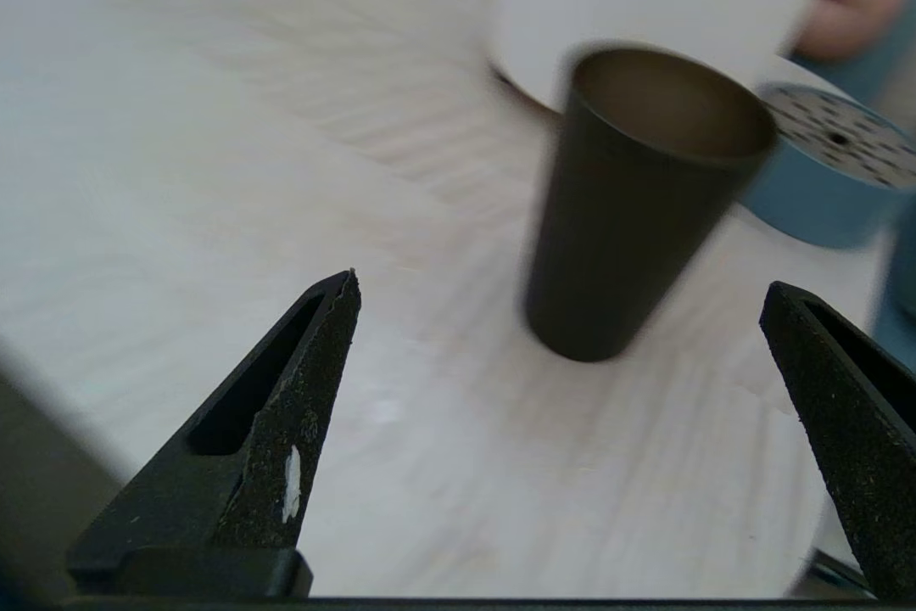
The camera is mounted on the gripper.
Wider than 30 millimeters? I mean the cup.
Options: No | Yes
Yes
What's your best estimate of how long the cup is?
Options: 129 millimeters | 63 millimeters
129 millimeters
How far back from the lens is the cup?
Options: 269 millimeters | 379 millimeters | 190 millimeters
190 millimeters
